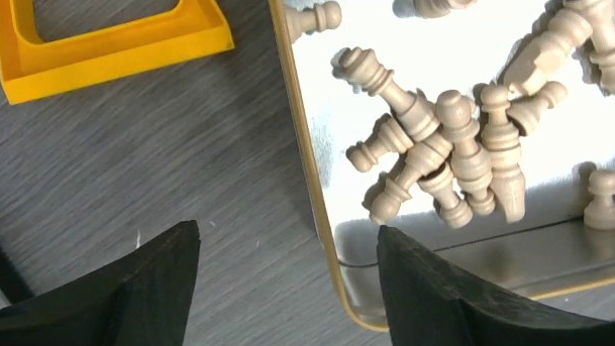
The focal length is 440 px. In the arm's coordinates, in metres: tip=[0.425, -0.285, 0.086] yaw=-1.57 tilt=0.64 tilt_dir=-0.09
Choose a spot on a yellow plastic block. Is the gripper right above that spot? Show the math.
Yellow plastic block: pixel (45, 67)
Where the gripper would land: (277, 185)
Gap right in the picture ≈ -0.094 m
Gap up in the picture ≈ 0.055 m
Picture right, in the arm's axes = (cos(yaw), sin(yaw)) = (cos(-1.57), sin(-1.57)) = (0.001, -1.000)
Picture up, in the arm's axes = (-sin(yaw), cos(yaw)) = (1.000, 0.001)
Move = gap right × picture right + gap up × picture up = -0.094 × (0.001, -1.000) + 0.055 × (1.000, 0.001) = (0.055, 0.094) m
Target = tip + move = (0.425, -0.285) + (0.055, 0.094) = (0.480, -0.191) m
Length of the move = √(0.055² + 0.094²) = 0.109 m
Lined up (within 0.02 m)? 0.109 ≥ 0.02, so no
